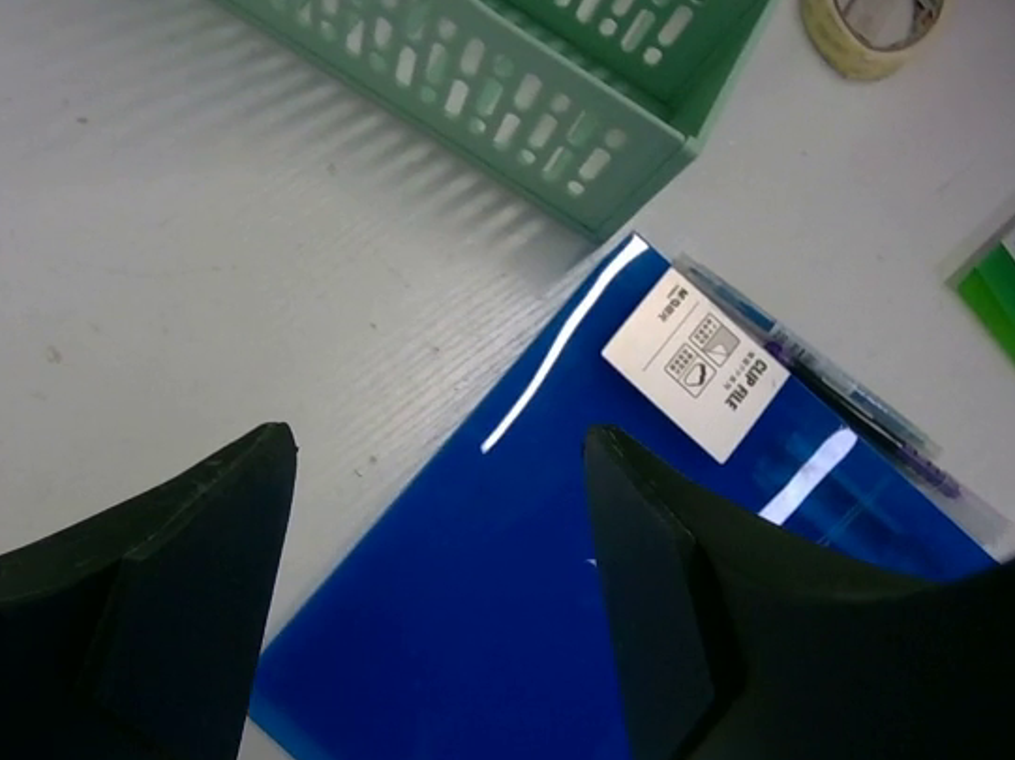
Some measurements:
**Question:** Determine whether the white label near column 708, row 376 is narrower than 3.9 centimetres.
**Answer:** no

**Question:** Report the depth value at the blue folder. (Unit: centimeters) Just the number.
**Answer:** 27.2

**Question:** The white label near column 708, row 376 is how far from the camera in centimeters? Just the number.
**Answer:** 30.8

